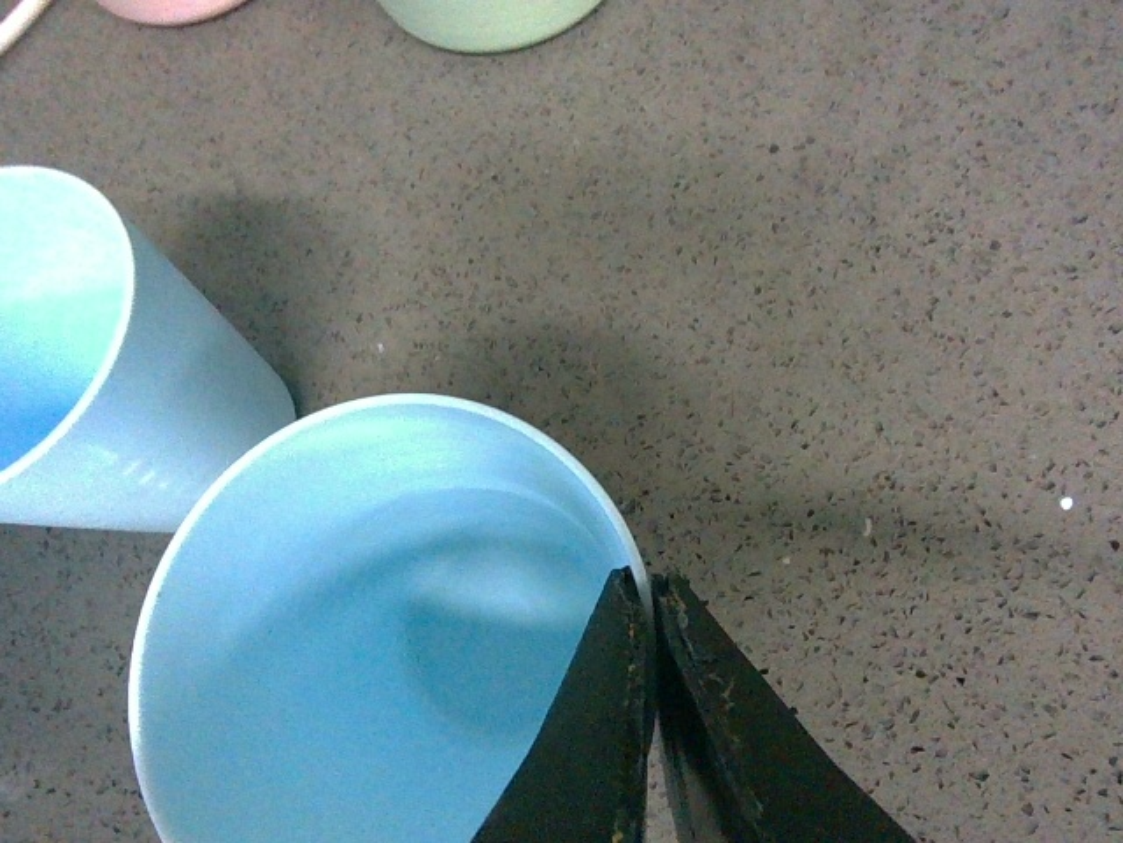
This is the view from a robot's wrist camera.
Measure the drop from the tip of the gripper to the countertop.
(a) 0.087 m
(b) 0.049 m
a
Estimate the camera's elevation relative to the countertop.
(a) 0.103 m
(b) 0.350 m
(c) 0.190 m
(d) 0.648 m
c
